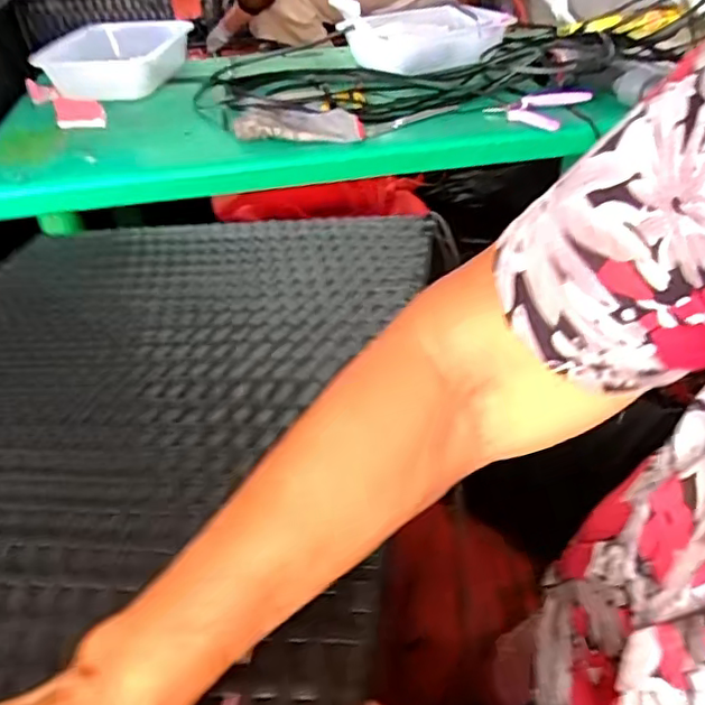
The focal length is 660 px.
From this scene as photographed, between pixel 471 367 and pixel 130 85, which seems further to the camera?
pixel 130 85

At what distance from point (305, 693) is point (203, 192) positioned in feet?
2.494

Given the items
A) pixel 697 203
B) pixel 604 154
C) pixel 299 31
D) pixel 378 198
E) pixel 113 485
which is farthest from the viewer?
pixel 299 31

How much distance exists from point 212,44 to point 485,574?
7.381 feet

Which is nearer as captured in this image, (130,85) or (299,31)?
(130,85)

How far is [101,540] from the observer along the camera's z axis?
15.38 inches

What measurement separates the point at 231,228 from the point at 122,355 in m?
0.250

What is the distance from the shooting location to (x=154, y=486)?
16.60 inches

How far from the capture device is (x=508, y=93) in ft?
3.389

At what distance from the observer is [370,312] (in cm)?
58.1

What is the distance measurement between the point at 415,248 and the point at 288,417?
0.953ft

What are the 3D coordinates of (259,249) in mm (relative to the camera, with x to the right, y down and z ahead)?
(-100, -111, 726)

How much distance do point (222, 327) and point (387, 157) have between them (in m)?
0.440

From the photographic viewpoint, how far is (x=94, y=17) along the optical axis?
128.1 centimetres

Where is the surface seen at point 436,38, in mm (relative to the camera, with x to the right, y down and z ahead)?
(151, -561, 1193)

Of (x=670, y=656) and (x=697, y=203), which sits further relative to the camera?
(x=670, y=656)

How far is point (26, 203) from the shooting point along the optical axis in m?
0.882

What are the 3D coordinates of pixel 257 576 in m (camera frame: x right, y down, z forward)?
(-0.040, 0.095, 0.281)

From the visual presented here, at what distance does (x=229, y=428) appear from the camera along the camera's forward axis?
0.458m

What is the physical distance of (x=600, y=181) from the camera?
241 millimetres

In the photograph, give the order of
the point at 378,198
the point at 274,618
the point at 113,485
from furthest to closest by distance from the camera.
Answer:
the point at 378,198
the point at 113,485
the point at 274,618

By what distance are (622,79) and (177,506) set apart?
3.049 feet

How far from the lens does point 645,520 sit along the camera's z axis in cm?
33.0
